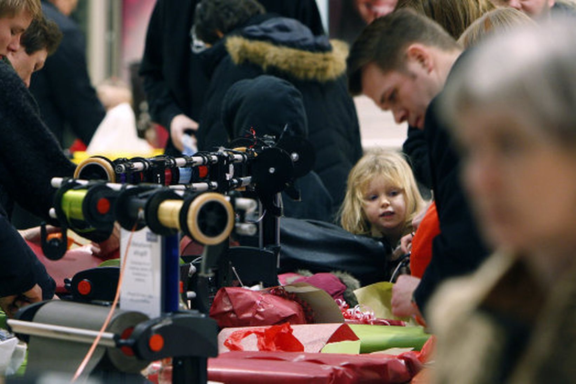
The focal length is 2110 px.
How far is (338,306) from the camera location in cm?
604

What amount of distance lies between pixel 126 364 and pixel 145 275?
0.16 metres

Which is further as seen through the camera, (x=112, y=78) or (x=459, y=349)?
(x=112, y=78)

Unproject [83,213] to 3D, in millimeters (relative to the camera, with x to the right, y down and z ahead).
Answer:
(-375, 40, 3863)

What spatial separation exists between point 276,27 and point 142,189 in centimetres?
498

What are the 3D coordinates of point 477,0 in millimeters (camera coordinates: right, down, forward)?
(555, -563, 6195)

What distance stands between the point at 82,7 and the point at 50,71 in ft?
34.4

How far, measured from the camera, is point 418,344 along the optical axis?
550 centimetres

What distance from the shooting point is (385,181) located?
772 centimetres

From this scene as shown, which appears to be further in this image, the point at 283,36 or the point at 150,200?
the point at 283,36

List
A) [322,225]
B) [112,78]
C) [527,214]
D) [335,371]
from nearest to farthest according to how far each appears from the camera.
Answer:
1. [527,214]
2. [335,371]
3. [322,225]
4. [112,78]

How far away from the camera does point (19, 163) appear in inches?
223

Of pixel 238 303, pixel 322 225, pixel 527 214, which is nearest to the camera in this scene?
pixel 527 214

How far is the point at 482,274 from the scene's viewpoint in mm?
2463

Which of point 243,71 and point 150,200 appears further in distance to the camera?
point 243,71

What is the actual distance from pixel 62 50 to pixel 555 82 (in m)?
9.11

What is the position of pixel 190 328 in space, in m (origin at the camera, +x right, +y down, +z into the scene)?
(-0.17, 0.24, 3.70)

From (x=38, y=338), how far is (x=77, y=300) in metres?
0.24

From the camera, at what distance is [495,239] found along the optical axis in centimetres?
231

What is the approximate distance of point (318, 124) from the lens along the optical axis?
901 centimetres

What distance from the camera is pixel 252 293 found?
5.79 metres

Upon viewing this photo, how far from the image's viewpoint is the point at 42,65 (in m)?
6.96

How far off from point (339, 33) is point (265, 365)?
9.25 m
